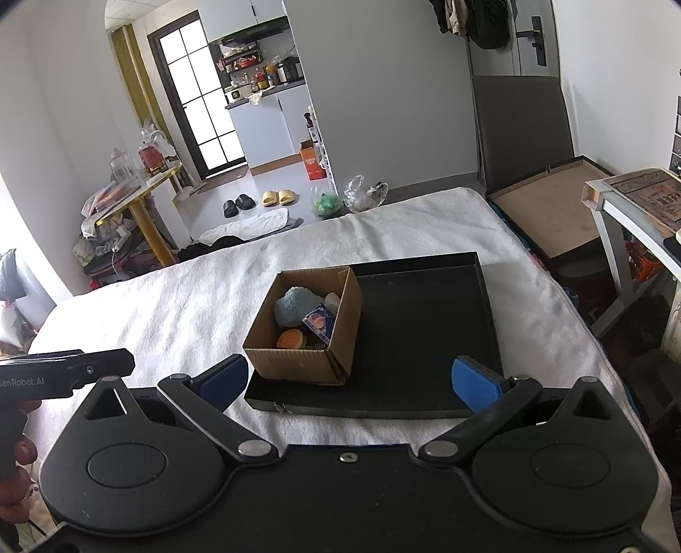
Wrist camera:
Can I get the width of the cardboard box seen at x=330, y=365 (cm)? Roughly is fine. Answer: 18
How far is the cardboard box seen at x=330, y=365 located from the black tray seen at x=426, y=314 (cm)? Roughly is fine. Answer: 22
Camera distance of the cardboard box seen at x=330, y=365 (cm)? Roughly is fine. Answer: 44
